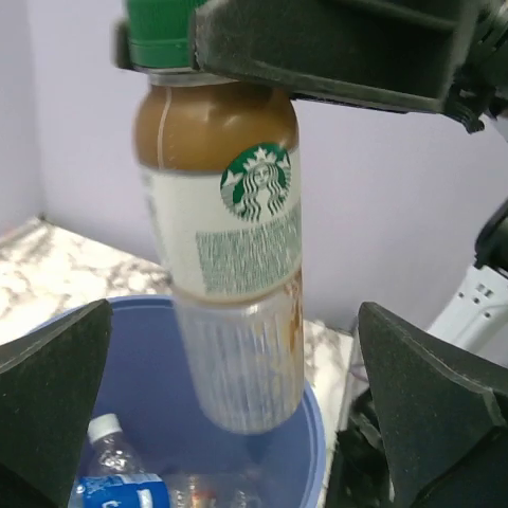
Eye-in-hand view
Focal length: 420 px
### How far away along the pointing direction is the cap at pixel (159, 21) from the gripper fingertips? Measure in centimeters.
3.0 cm.

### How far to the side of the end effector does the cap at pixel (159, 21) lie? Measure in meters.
0.017 m to the left.

